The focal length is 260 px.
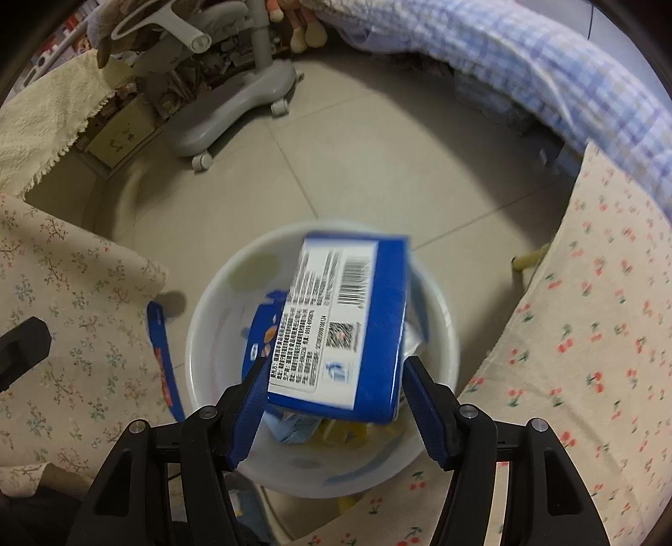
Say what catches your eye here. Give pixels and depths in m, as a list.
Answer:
- white bin (218,303): 0.190 m
- blue strap (163,345): 0.503 m

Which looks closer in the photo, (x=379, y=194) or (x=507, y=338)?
(x=507, y=338)

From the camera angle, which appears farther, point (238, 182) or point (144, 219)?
point (144, 219)

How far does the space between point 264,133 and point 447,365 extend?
858mm

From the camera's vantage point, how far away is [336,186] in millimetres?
573

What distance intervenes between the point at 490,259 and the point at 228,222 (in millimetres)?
616

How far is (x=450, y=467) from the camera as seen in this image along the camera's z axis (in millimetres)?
60

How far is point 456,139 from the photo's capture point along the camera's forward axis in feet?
1.85

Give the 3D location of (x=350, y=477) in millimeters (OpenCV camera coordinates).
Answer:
(7, 106, 124)

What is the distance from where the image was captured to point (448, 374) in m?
0.13

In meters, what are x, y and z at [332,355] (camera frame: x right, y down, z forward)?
(-0.002, 0.025, 0.106)

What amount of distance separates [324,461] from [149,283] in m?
0.46

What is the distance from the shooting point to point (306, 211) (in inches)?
22.20

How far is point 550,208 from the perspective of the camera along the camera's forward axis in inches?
18.16

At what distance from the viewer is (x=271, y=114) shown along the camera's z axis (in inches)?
29.07

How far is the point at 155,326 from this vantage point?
1.634ft

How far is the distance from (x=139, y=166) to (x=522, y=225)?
4.955 ft

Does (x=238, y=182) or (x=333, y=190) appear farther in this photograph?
(x=238, y=182)
